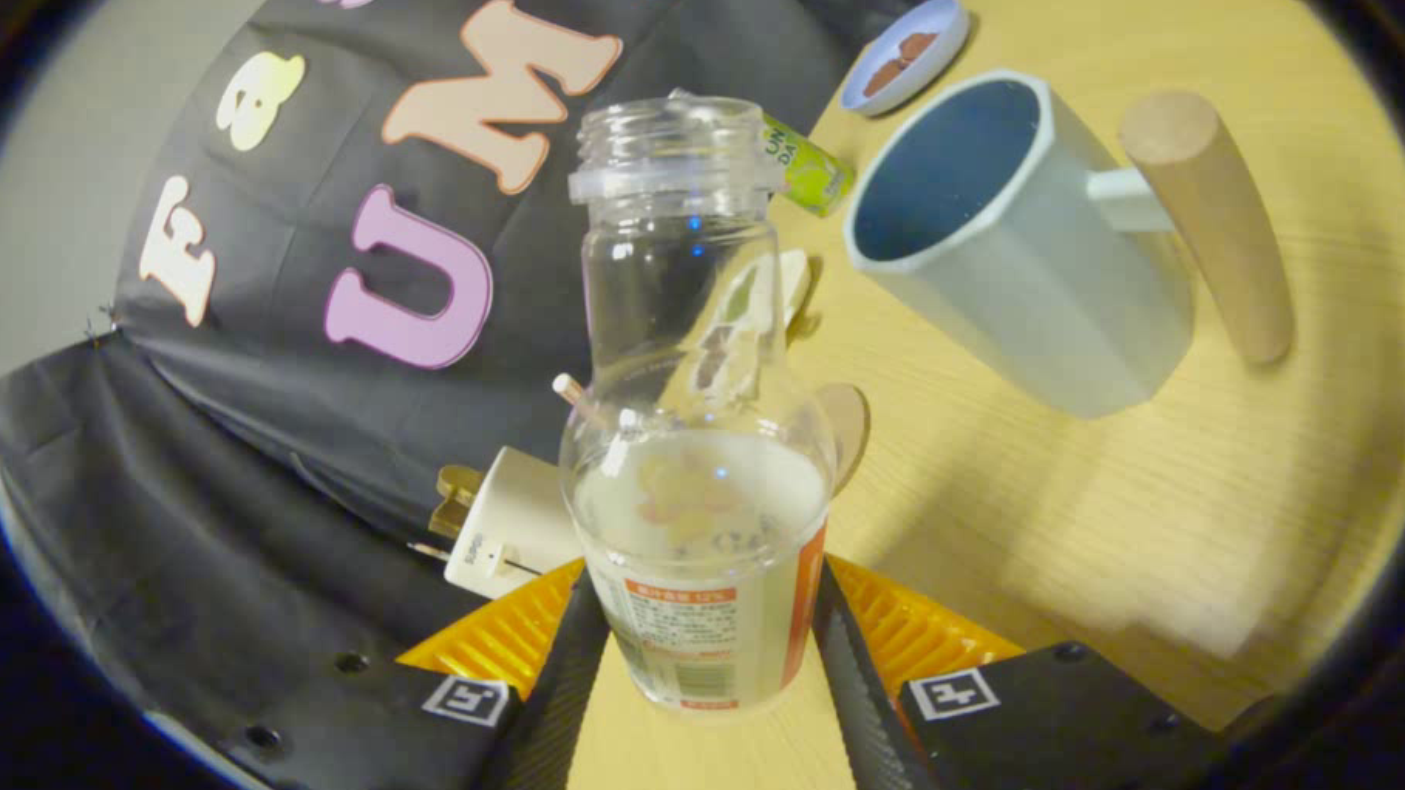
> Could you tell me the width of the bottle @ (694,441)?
0.050 metres
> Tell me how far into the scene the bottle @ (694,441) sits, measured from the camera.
0.094 metres
